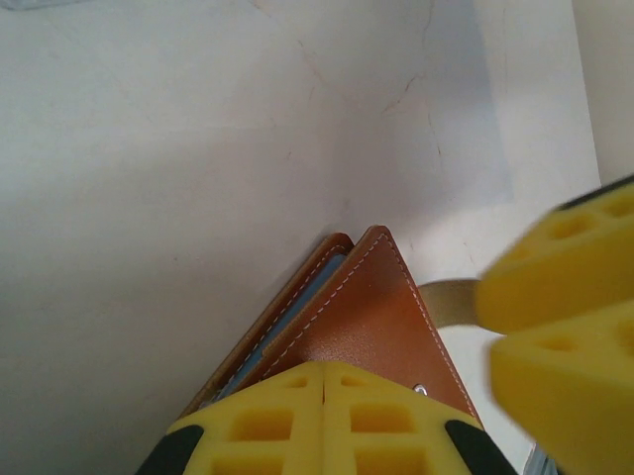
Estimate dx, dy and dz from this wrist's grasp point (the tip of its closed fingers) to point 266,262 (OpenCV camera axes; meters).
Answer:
(-0.015, -0.028, 0.012)

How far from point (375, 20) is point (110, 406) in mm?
156

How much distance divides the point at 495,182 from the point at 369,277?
156 mm

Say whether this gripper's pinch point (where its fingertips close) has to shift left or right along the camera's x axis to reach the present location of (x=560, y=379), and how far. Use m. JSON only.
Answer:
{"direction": "right", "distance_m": 0.039}

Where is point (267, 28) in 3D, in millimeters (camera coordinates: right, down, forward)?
(-14, -61, 112)

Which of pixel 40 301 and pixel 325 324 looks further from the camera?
pixel 325 324

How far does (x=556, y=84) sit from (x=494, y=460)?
42.0cm

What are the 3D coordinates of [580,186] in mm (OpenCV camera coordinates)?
(280, -54, 412)

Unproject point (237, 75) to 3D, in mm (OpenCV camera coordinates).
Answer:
(-21, -43, 103)

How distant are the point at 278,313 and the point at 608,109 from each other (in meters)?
0.597

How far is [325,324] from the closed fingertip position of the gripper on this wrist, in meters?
0.015

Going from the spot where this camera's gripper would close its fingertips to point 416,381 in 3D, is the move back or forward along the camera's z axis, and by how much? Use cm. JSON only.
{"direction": "forward", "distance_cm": 3.4}

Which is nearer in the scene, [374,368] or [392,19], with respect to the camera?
[374,368]

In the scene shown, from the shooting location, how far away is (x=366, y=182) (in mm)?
140

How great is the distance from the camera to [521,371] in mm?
71

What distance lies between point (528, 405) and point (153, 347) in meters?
0.075

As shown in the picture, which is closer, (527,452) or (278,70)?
(278,70)

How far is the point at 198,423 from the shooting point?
0.212ft

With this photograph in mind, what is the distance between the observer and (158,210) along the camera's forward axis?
0.279ft

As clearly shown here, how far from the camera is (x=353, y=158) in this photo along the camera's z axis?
0.136 m

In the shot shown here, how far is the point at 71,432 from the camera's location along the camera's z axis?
0.070 m

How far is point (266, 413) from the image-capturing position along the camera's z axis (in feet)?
0.234

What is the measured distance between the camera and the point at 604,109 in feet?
1.679

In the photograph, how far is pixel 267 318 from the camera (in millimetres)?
101

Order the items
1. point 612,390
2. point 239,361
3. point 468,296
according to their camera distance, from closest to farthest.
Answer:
point 612,390, point 239,361, point 468,296

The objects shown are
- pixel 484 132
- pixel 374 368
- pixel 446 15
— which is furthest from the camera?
pixel 484 132

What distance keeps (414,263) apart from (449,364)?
0.041 m
